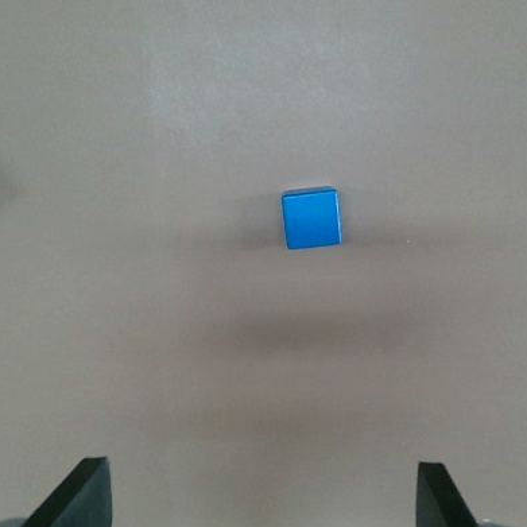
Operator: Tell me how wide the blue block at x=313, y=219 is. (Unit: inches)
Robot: 2.0 inches.
